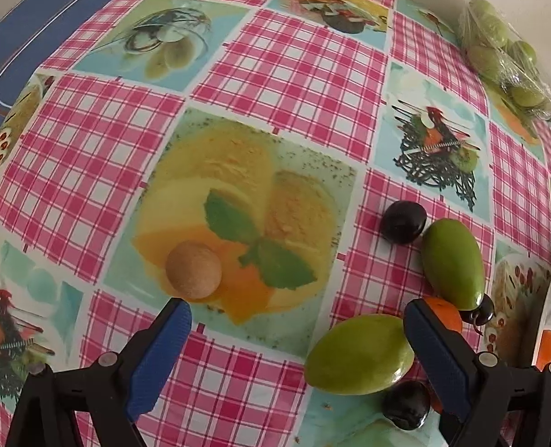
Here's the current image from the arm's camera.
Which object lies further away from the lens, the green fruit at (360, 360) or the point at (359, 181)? For the green fruit at (360, 360) versus the point at (359, 181), the deeper object is the point at (359, 181).
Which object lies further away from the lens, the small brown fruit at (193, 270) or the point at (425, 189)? For the small brown fruit at (193, 270) versus the point at (425, 189), the deeper object is the point at (425, 189).
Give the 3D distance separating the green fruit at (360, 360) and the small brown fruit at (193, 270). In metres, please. As the crow flies, the green fruit at (360, 360) to the small brown fruit at (193, 270) is 0.081 m.
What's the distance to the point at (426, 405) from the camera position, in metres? The z-distance from the camera to the point at (426, 405) is 0.112 m.
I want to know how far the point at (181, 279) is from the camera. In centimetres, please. The range from the camera to the point at (181, 279) is 11.5 cm.
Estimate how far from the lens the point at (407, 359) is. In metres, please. The camera sees the point at (407, 359) at a depth of 0.103 m.
